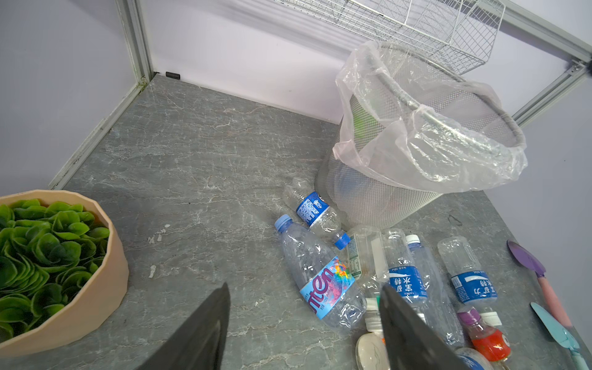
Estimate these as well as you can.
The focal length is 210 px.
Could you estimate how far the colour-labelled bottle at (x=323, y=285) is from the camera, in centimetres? The colour-labelled bottle at (x=323, y=285) sits about 32.4 centimetres away.
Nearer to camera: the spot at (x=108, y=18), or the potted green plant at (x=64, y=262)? The potted green plant at (x=64, y=262) is in front.
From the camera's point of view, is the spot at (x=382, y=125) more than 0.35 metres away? nope
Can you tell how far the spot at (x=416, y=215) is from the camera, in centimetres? Estimated at 56.2 centimetres.
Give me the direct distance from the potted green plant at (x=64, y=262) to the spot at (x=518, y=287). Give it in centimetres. 86.2 centimetres or so.
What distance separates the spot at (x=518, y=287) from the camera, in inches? Looks like 20.6 inches.
